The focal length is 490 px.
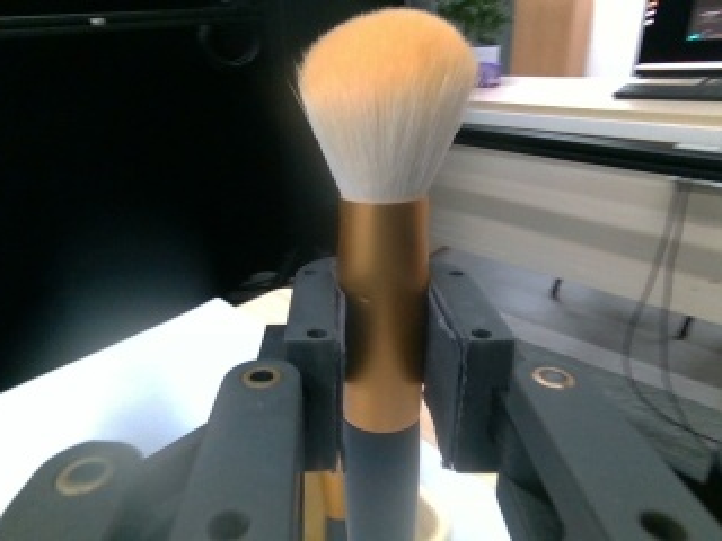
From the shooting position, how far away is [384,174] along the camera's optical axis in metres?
0.079

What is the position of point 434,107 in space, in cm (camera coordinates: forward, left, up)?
(7.8, -1.1, 2.6)

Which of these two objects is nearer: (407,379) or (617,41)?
(407,379)

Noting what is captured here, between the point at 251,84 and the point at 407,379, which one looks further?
the point at 251,84

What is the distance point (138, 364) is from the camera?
1.626 ft

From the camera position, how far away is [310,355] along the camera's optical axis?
7.4 cm

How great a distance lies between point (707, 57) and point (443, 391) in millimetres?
1598

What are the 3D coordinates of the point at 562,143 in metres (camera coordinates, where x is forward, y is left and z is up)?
(0.918, -0.370, 0.235)

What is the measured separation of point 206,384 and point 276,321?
131 millimetres

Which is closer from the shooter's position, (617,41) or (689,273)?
(689,273)

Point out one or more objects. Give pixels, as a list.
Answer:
- brush (380,280)

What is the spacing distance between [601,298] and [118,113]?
1588 millimetres

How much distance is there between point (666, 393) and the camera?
1310 millimetres

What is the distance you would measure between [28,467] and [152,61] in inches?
36.24

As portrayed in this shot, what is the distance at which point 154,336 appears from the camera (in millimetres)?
538

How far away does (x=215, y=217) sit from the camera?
1.168 meters

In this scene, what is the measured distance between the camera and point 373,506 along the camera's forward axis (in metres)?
0.091

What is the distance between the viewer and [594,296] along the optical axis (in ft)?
5.782
